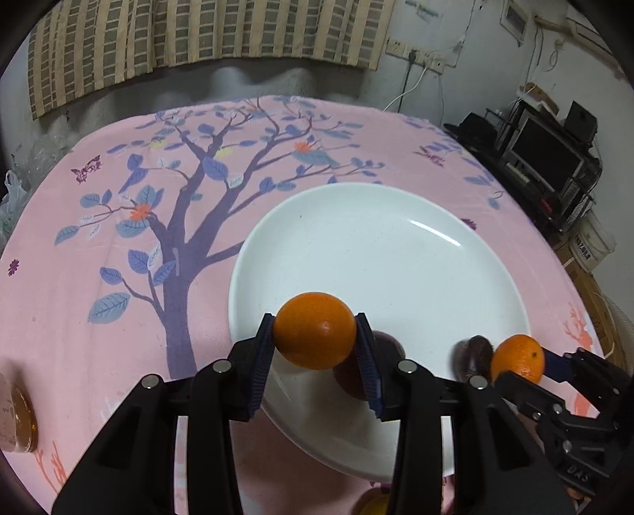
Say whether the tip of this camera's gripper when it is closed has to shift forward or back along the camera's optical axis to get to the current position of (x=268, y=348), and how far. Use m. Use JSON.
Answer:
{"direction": "back", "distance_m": 0.030}

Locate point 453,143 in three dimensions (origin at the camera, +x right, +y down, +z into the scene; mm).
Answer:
(345, -289, 478)

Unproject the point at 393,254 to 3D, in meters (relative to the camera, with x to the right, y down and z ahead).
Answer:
(0.075, -0.006, 0.221)

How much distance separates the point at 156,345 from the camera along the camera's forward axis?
13.8 centimetres

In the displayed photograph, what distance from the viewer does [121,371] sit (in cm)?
11.8

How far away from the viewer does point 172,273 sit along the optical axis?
0.175 m

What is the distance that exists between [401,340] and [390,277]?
58mm

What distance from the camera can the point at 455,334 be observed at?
0.176 m

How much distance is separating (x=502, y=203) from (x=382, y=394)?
44.1cm

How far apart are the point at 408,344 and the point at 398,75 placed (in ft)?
3.743

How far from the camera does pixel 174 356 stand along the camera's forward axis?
0.137 m

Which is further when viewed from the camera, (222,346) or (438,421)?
(222,346)

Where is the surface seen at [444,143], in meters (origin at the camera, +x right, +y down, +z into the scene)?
(0.311, -0.279, 0.471)

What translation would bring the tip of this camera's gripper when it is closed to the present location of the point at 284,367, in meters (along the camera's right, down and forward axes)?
(-0.017, 0.029, 0.005)

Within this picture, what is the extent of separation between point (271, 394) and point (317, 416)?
32 mm

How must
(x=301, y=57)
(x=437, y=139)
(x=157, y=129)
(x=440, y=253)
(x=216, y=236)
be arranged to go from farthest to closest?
(x=301, y=57), (x=437, y=139), (x=157, y=129), (x=440, y=253), (x=216, y=236)

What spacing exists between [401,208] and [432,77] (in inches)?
44.16

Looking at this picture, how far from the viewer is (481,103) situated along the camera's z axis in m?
0.910

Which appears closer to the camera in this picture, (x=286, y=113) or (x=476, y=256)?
(x=476, y=256)

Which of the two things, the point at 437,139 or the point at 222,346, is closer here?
the point at 222,346

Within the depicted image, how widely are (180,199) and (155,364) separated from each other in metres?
0.171

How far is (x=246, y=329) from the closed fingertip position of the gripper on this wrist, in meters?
0.038

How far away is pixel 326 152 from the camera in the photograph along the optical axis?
1.070ft

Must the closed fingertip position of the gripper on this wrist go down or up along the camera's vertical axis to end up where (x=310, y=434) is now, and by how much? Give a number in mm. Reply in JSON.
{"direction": "down", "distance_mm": 54}

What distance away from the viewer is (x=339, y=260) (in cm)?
20.4

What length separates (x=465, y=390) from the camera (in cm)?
6.0

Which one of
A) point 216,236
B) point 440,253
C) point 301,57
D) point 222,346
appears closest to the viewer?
point 222,346
